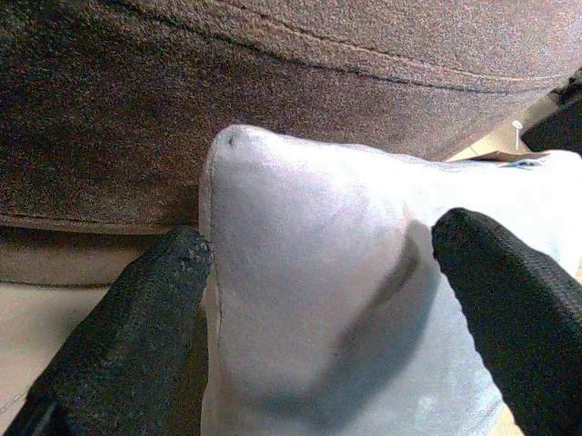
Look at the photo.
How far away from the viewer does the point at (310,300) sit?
104 mm.
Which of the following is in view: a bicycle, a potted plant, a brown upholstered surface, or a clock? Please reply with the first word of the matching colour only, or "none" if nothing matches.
Brown
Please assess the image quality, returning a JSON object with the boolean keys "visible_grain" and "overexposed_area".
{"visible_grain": true, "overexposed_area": true}
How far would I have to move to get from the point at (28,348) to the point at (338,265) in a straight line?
357 mm.
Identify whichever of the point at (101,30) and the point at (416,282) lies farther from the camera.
The point at (416,282).
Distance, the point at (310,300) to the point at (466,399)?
71 mm.
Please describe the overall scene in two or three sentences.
Two dark, textured gripper fingers extend into the view from the lower left and the right, on either side of a white, fabric-like object with a rounded corner. Behind it is a brown, soft-looking upholstered surface with visible seams. A pale surface is visible at the lower left, and a small, cluttered area appears at the upper right.
